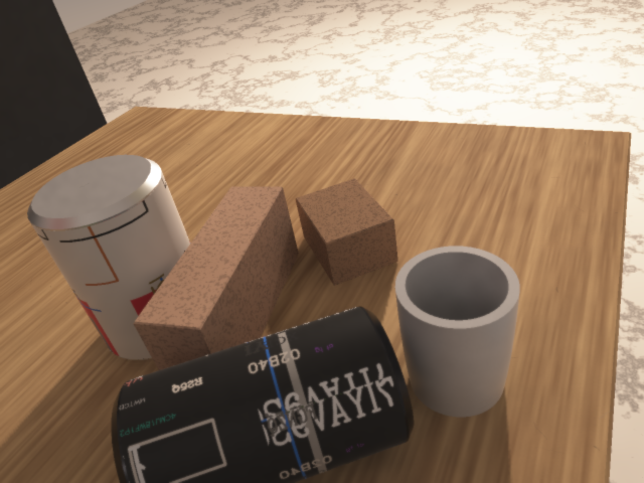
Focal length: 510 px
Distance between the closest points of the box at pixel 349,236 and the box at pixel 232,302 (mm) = 10 millimetres
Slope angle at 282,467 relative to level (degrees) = 82°
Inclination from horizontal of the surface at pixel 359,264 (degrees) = 90°
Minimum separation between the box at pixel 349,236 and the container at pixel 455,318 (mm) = 74 millimetres
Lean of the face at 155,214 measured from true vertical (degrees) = 0°
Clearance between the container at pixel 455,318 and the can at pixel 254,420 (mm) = 11 millimetres
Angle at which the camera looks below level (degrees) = 37°
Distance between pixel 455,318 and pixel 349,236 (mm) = 88 millimetres
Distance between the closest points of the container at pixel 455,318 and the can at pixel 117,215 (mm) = 132 millimetres
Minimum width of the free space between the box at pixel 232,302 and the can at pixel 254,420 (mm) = 5 millimetres
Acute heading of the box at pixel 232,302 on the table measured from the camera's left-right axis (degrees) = 75°
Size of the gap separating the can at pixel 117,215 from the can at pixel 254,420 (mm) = 54 millimetres
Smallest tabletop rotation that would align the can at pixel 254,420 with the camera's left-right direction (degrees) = 16°
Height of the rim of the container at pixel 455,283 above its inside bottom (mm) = 65 millimetres
